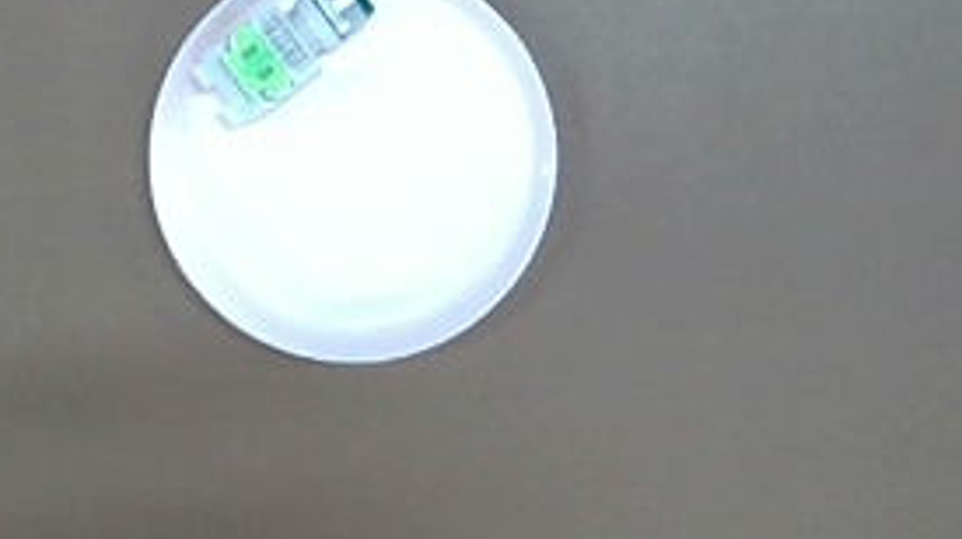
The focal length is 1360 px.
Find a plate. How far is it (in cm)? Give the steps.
Position in the image: (355, 225)
Edge pixels: (152, 159), (554, 159)
Apparent span = 554 - 152 = 402 px
Physical span ≈ 18.2 cm
Distance from the camera = focal length * physical span / apparent span = 1360 * 18.2 / 402 = 61.6 cm
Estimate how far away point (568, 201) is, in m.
0.625
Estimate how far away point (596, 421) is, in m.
0.634
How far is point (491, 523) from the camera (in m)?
0.641
